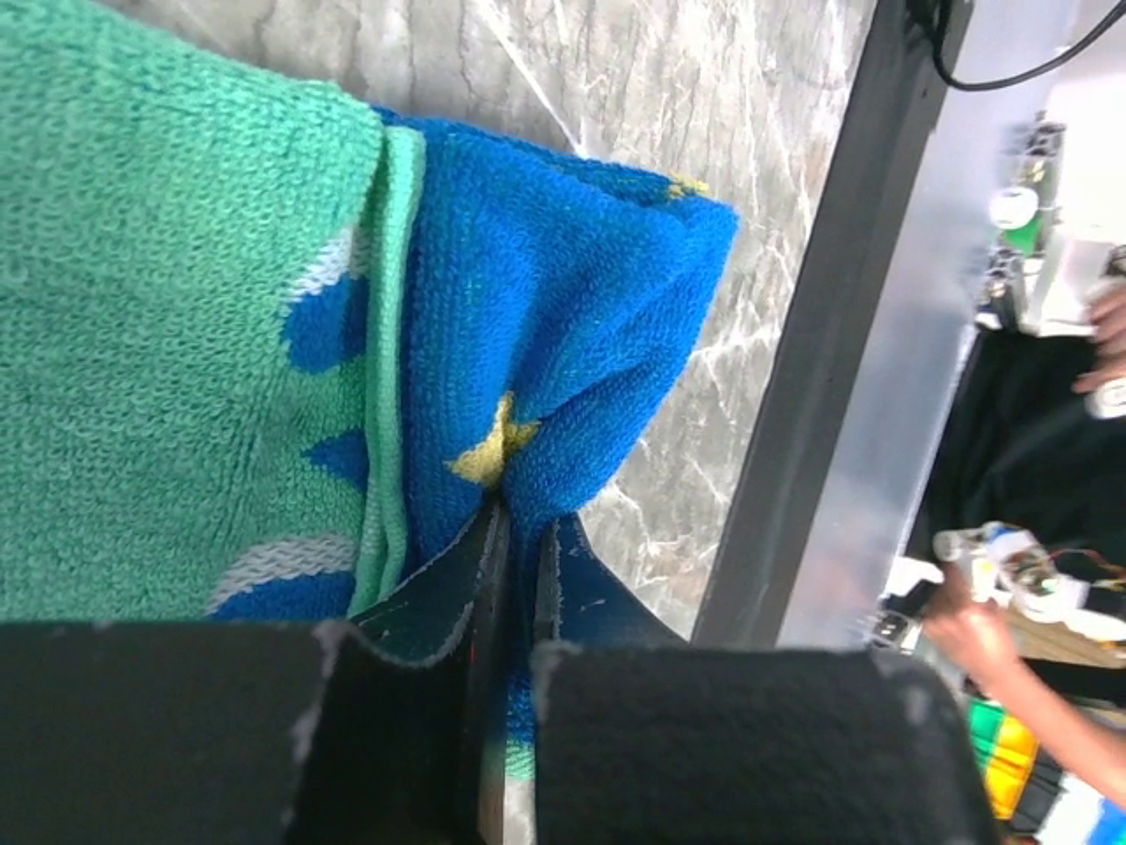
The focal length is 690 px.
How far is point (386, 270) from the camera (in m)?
0.103
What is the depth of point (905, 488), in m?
0.624
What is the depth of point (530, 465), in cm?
12.6
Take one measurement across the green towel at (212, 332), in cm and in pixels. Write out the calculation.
Actual size ≈ 7.5 cm
Opposite edges: (212, 57), (212, 608)
Size in pixels = 608 − 57 = 551 px
